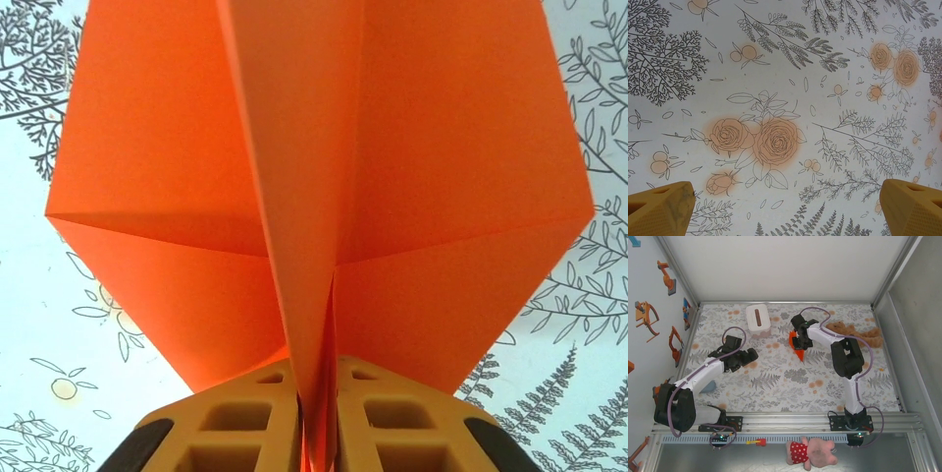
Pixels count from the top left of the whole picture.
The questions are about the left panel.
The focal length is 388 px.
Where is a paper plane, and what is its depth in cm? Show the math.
Location: (393, 148)
Endpoints: (64, 235), (578, 235)
Size in the image = 578 - 64 = 514 px
Physical size ≈ 10.7 cm
Depth = focal length × physical size / size in the image = 388 × 10.7 / 514 = 8.1 cm
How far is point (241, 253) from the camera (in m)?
0.081
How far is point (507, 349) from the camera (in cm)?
10.7
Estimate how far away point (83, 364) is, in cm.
12.1
